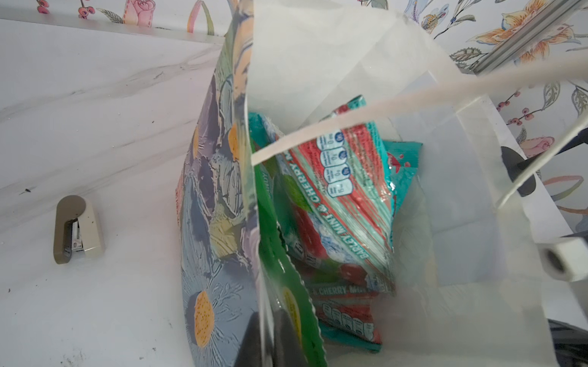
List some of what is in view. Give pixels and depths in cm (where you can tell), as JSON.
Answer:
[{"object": "green pouch", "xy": [290, 291]}, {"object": "small stapler", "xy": [78, 230], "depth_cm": 25.4}, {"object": "teal-and-red pouch", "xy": [343, 204], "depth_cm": 17.5}]

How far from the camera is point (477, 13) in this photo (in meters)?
0.66

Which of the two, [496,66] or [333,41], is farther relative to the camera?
[496,66]

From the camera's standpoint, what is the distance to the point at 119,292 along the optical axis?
26.5 cm

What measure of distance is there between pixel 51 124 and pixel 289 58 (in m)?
0.34

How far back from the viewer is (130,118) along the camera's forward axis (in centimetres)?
34.6

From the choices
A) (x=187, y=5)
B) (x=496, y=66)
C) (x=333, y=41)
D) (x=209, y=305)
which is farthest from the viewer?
(x=496, y=66)

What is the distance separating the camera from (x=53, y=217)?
26.6 cm

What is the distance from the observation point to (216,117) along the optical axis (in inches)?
4.52

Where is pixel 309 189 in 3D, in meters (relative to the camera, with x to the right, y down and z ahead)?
(0.009, 0.004, 0.175)

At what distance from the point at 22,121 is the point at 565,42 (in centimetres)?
108.9

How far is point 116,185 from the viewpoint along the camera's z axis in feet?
1.00

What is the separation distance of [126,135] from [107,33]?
0.619ft

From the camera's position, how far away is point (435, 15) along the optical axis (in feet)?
2.07

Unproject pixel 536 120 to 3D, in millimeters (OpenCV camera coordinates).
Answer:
(632, -155, 736)

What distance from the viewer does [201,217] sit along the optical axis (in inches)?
5.50

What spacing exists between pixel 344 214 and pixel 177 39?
0.45m

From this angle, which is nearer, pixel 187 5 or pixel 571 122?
pixel 187 5
